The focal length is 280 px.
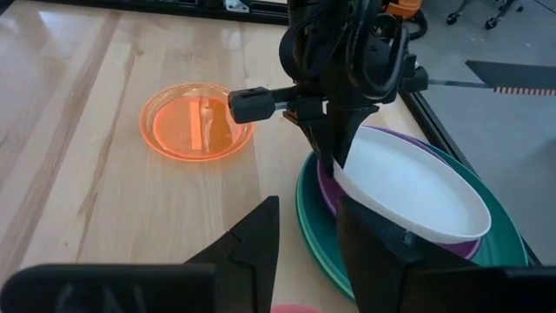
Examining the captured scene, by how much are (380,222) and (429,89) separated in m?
2.558

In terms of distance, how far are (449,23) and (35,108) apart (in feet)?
12.979

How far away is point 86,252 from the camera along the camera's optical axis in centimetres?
27.5

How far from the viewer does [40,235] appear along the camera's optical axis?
0.278 m

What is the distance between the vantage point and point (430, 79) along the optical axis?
2.354 metres

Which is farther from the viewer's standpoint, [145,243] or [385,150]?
[385,150]

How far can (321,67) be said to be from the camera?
22.7 centimetres

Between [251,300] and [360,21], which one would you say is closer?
[251,300]

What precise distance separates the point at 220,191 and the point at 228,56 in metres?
0.301

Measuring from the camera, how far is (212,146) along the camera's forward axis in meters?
0.387

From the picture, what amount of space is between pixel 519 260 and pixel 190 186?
0.369m

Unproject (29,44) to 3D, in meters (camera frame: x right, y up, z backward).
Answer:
(-0.407, 0.185, -0.455)

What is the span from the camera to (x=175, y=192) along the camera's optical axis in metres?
0.334

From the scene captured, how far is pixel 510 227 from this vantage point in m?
0.313

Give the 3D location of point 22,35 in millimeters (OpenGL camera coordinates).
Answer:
(-430, 205, -466)

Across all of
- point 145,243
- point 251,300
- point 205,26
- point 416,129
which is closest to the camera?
point 251,300

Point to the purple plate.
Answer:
[326,188]

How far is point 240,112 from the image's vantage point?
22.1 cm
